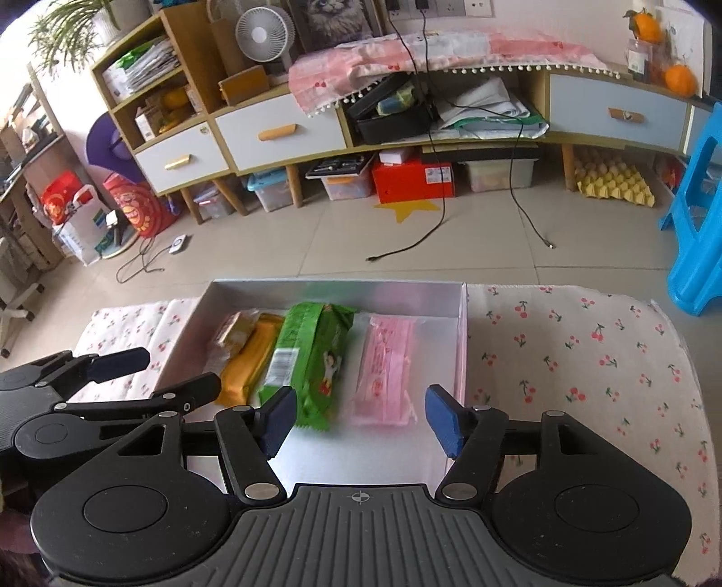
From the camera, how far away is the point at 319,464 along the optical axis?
234 mm

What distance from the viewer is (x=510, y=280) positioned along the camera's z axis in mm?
706

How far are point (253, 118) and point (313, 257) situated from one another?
17.30 inches

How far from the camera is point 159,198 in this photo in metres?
1.180

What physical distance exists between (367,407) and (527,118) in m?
0.808

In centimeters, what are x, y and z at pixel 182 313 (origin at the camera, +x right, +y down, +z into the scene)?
(-22.1, 0.2, 37.3)

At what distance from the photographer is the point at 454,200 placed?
0.913m

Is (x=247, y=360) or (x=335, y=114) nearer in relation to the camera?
(x=247, y=360)

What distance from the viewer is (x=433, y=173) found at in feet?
2.845

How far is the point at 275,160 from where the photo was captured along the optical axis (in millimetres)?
907

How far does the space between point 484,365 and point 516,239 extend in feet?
2.068

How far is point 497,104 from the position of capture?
2.285ft

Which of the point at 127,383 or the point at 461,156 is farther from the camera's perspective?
the point at 461,156

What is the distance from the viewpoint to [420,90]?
0.698m

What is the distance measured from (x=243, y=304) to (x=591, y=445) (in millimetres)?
328

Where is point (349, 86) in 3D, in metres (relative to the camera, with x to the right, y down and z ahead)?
(-0.032, -0.553, 0.695)

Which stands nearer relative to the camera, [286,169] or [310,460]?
[310,460]
